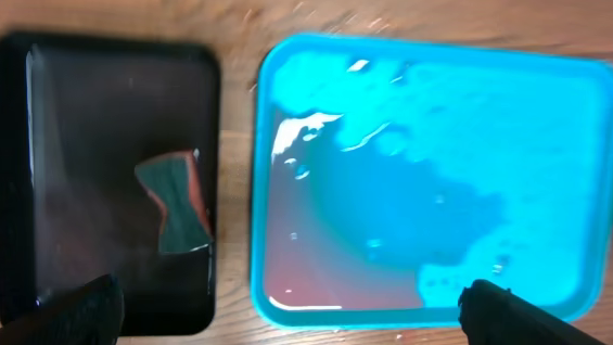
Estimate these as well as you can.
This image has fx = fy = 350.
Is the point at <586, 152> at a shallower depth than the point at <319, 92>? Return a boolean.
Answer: False
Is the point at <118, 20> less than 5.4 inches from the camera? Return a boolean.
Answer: False
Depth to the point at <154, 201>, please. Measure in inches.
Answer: ~13.5 inches.
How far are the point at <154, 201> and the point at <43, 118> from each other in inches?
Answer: ~5.0 inches.
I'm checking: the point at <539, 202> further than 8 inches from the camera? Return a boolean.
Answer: True
